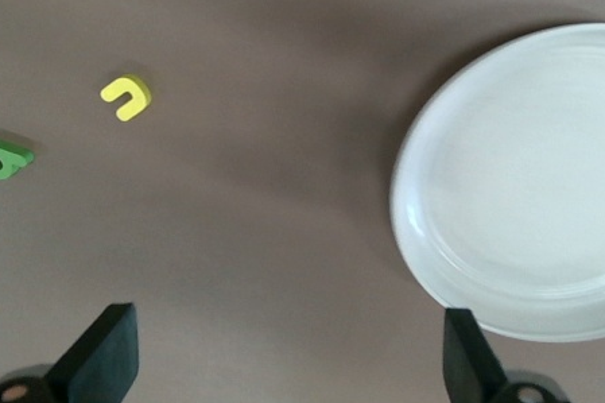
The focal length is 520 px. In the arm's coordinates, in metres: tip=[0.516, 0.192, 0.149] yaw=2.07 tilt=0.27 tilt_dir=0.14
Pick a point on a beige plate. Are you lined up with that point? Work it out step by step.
Beige plate: at (581, 182)
Spot straight below the gripper: (333, 135)
Gap right in the image ≈ 0.144 m
Gap up in the image ≈ -0.024 m
Image right, in the arm's axes = (cos(yaw), sin(yaw)) = (cos(2.07), sin(2.07)) = (-0.479, 0.878)
Image up, in the arm's axes = (-sin(yaw), cos(yaw)) = (-0.878, -0.479)
Move = gap right × image right + gap up × image up = 0.144 × (-0.479, 0.878) + (-0.024) × (-0.878, -0.479) = (-0.048, 0.138) m
Goal = tip + move = (0.516, 0.192) + (-0.048, 0.138) = (0.468, 0.330) m
Length of the move = √((-0.048)² + 0.138²) = 0.146 m
Lined up (within 0.02 m)? 0.146 ≥ 0.02, so no
